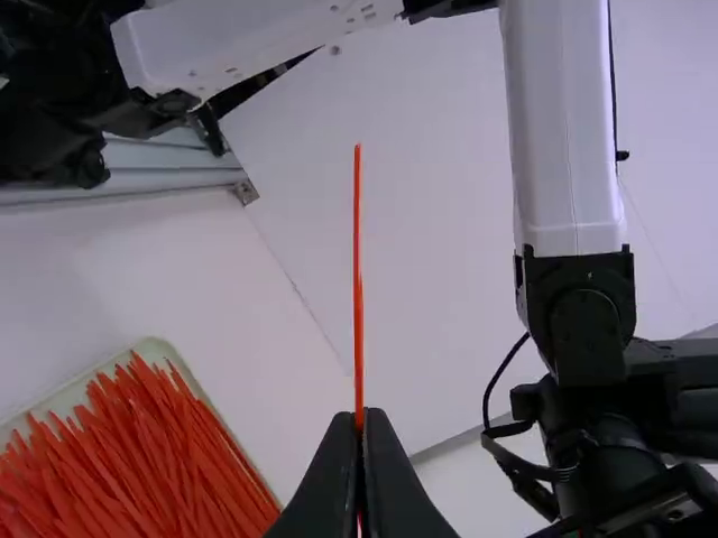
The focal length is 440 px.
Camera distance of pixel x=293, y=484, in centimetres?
Its depth is about 55.9 cm.

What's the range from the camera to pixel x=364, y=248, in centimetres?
Depth: 83.8 cm.

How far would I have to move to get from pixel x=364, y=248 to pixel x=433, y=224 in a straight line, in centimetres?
Best guess: 13.7 cm.

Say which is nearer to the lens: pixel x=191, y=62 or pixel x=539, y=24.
Pixel x=539, y=24, it seems.

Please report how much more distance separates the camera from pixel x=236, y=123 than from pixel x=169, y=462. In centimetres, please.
It's 43.2 cm deeper.

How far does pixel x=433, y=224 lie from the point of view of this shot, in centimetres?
81.0 cm or so.

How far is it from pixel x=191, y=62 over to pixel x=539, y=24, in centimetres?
Roughly 21.6 cm.

